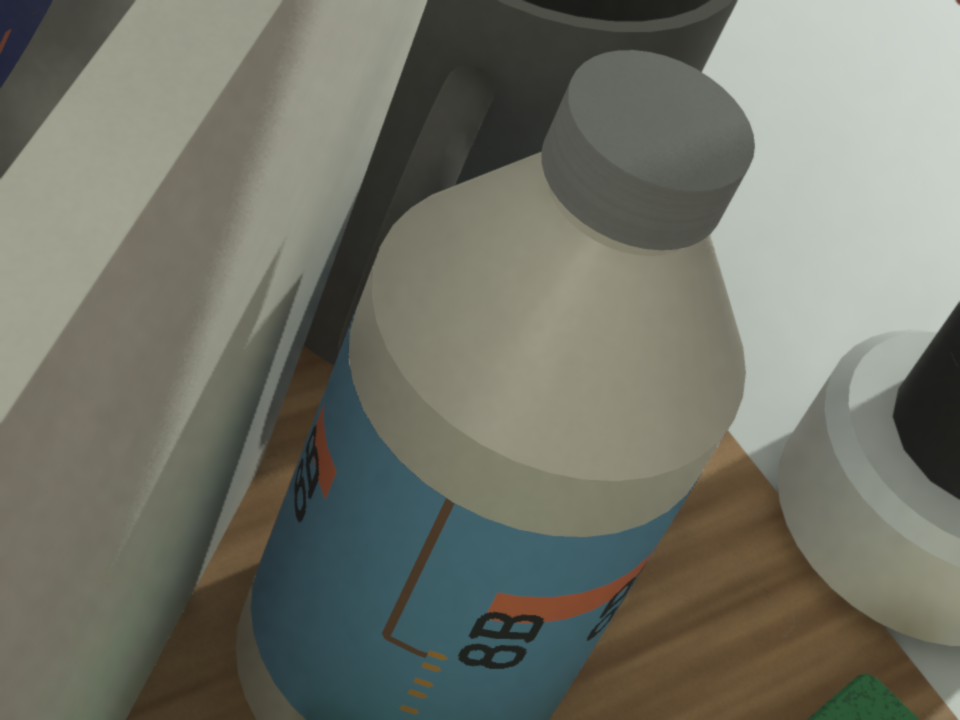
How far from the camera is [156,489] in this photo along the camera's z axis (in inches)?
11.22

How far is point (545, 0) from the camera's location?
1.610 ft

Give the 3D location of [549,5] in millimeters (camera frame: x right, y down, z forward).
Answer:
(16, -83, 491)

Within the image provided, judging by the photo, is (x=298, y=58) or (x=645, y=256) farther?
(x=645, y=256)

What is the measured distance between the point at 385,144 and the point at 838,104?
0.684 ft

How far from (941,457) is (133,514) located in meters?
0.23

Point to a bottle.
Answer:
(510, 417)

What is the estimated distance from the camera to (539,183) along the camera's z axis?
325 millimetres

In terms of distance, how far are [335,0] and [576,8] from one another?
0.25 metres

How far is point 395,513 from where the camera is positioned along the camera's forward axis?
348 mm

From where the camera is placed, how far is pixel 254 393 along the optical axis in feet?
1.19

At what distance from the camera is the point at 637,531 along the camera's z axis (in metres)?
0.35

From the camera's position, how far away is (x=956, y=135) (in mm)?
602

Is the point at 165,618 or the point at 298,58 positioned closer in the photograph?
the point at 298,58

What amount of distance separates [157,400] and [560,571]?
11.8 cm

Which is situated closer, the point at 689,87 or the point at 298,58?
the point at 298,58

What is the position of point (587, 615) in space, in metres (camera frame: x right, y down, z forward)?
(0.019, 0.045, 0.366)

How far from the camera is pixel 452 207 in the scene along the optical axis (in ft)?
1.11
